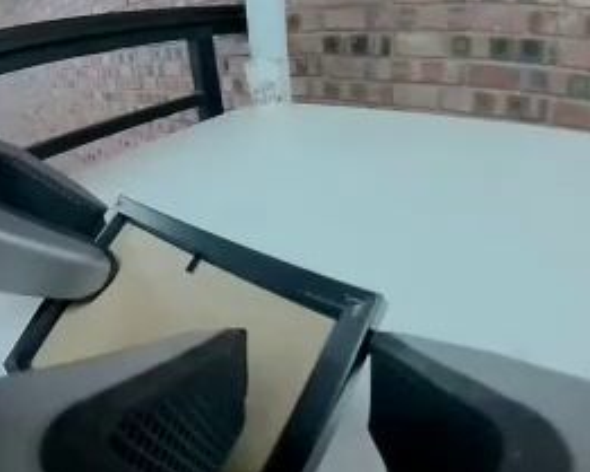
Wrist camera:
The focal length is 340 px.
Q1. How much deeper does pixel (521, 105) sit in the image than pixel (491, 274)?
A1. 0.393 m

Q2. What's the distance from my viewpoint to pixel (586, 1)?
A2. 0.416 m

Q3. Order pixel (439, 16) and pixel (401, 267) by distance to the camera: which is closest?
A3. Pixel (401, 267)

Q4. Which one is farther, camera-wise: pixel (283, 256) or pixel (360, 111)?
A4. Pixel (360, 111)

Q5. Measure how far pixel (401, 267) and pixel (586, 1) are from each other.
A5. 0.680 m

